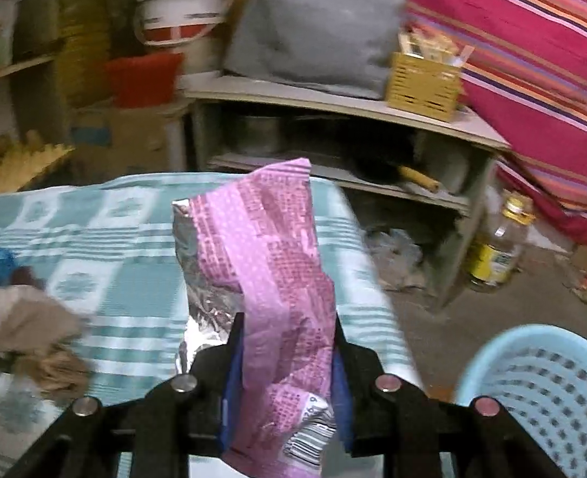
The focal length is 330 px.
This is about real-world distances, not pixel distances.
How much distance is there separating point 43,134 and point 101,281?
0.732 meters

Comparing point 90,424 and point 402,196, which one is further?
point 402,196

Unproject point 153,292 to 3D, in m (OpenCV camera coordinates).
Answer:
(-0.135, 0.053, 0.299)

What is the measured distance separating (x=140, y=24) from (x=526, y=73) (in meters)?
1.235

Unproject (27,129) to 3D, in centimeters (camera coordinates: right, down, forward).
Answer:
(-78.9, -32.1, 71.4)

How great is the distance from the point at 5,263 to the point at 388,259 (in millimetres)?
916

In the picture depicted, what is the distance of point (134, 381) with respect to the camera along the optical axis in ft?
0.724

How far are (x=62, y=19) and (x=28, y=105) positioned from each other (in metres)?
0.267

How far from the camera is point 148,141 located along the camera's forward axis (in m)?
0.682

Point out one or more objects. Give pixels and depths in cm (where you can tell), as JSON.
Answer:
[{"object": "pink wrapper", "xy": [278, 257], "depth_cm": 11.6}, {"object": "light blue perforated basket", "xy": [554, 425]}]

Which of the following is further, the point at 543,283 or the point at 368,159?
the point at 543,283

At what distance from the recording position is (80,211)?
0.395 m

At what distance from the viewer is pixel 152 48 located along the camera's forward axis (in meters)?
0.804

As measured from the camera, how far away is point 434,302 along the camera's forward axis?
37.15 inches

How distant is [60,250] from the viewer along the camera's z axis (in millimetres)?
331

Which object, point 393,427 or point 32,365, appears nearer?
point 393,427

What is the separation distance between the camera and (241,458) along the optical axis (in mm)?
92

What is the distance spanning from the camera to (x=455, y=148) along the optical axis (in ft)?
2.397
